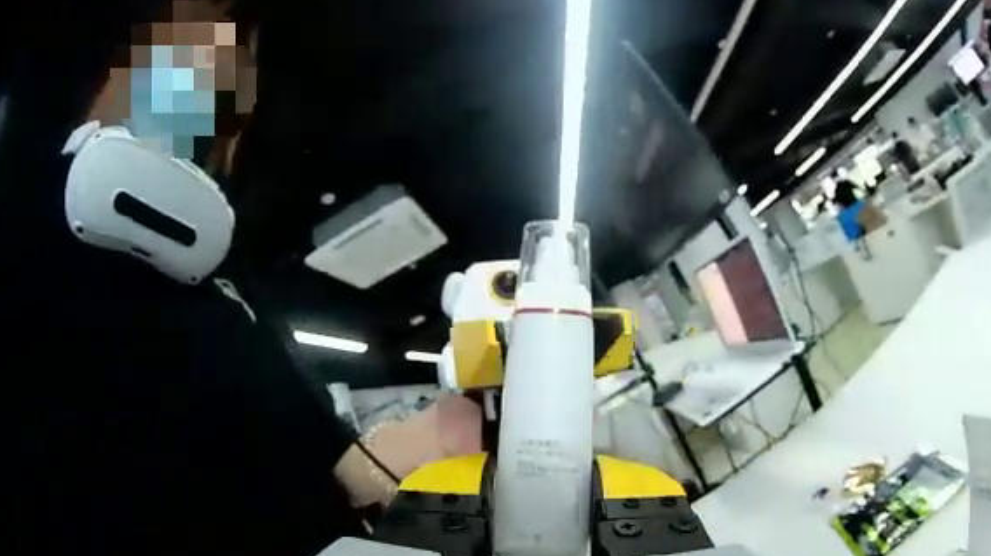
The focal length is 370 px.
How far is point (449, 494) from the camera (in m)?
0.081
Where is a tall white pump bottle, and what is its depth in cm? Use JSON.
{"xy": [545, 462], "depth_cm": 9.4}
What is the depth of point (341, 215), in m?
2.506
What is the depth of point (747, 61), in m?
2.817
